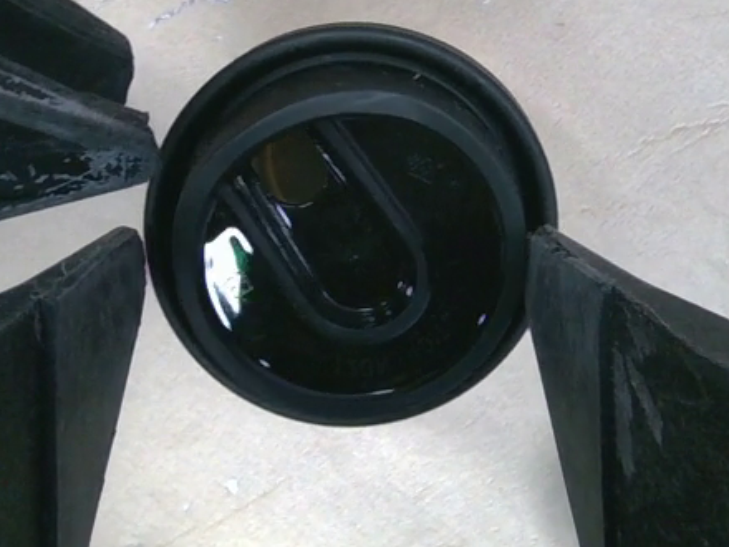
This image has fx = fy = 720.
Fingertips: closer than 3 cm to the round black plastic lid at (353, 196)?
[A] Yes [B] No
A

